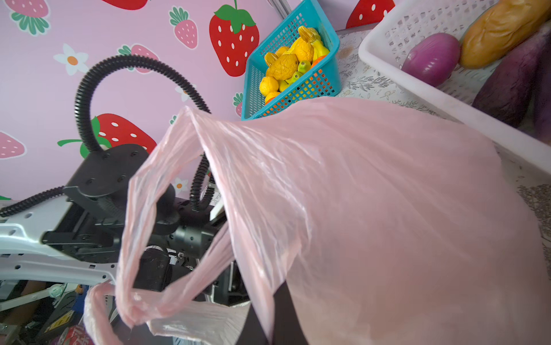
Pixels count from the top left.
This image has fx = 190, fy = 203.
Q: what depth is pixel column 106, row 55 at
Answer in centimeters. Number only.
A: 50.0
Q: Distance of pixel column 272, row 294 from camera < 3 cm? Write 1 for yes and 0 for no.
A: 0
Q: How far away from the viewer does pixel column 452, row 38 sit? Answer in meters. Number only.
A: 0.259
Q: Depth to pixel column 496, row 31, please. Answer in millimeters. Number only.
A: 229
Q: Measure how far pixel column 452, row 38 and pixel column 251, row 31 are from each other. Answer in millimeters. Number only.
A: 571
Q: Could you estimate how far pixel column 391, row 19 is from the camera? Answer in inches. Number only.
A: 11.6
